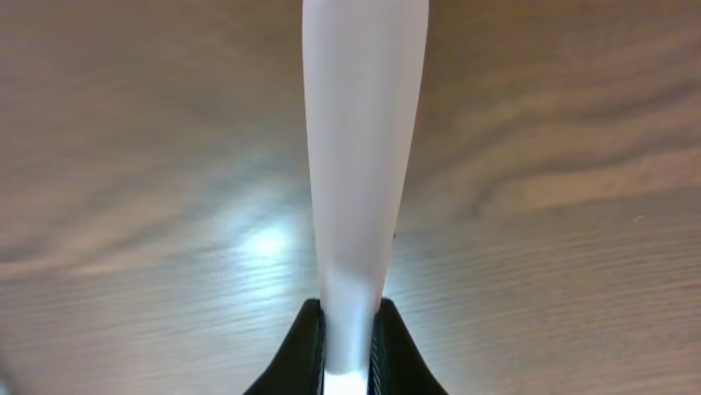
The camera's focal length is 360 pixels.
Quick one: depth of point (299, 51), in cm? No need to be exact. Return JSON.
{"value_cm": 15}
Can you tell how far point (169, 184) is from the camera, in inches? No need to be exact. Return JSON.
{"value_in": 7}
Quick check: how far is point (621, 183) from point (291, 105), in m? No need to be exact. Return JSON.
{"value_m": 0.16}
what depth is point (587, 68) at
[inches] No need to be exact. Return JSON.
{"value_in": 6}
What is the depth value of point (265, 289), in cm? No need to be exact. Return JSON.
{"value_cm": 20}
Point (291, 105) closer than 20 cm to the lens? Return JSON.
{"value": true}
